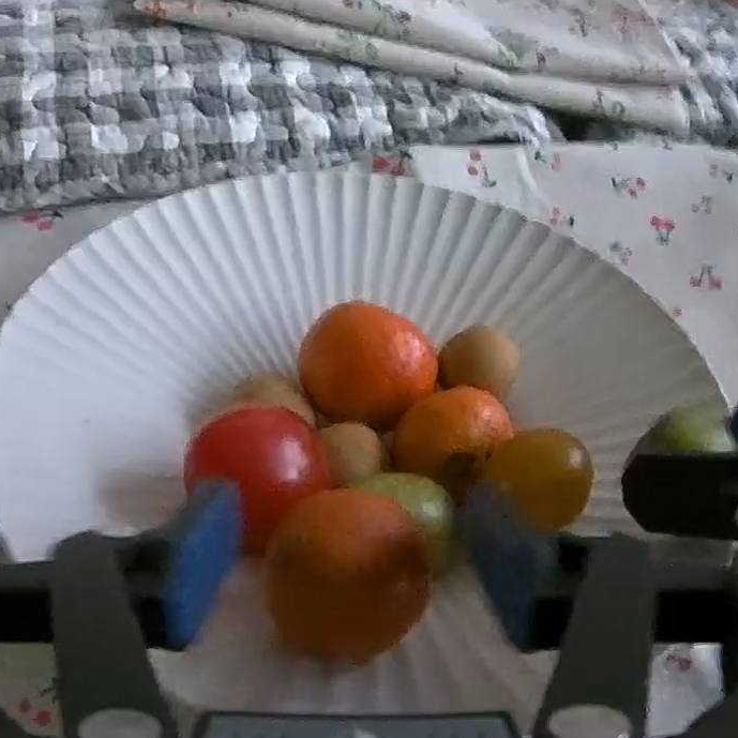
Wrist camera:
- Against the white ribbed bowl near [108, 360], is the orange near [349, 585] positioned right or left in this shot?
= right
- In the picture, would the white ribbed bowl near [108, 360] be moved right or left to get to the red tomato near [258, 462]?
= right
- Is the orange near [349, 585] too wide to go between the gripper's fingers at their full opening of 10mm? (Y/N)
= Y
